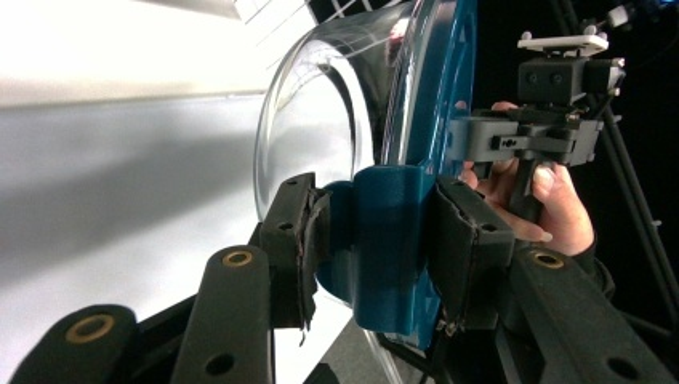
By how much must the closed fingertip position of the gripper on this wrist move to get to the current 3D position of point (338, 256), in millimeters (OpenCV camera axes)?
(-10, 12, -6)

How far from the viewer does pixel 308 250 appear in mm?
82

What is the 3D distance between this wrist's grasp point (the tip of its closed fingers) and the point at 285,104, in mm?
65

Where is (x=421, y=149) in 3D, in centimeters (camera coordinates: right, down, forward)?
(2.5, -1.3, 10.5)

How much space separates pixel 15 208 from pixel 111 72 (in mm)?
102

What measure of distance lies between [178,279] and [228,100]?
0.17 metres

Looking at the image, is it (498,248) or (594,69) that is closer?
(498,248)

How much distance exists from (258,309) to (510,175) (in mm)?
287

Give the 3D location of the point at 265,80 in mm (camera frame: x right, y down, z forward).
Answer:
(-77, -115, 358)

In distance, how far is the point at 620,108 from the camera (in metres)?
0.91

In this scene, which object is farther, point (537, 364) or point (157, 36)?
point (157, 36)

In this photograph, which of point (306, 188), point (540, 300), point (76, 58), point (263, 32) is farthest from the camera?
point (263, 32)

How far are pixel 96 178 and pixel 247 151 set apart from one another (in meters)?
0.13

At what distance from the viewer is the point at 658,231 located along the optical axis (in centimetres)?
93.6

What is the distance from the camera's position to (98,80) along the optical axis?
0.22 meters

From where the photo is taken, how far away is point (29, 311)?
171mm

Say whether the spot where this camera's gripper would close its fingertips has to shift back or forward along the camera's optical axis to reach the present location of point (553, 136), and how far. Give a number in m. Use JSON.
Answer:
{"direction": "forward", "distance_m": 0.103}

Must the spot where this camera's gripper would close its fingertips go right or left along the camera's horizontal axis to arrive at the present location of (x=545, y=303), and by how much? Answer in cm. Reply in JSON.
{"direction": "right", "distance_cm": 2.3}

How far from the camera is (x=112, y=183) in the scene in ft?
0.72

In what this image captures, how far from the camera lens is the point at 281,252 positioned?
0.07 meters

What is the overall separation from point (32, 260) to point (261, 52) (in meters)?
0.29

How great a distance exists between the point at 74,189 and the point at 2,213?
0.03 meters

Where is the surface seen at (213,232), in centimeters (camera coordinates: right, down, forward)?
(-9.8, 3.1, 26.9)

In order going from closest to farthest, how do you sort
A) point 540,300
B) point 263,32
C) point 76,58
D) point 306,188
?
point 540,300, point 306,188, point 76,58, point 263,32

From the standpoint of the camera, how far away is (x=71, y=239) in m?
0.19

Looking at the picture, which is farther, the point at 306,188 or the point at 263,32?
the point at 263,32

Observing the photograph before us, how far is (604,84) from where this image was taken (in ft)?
0.78
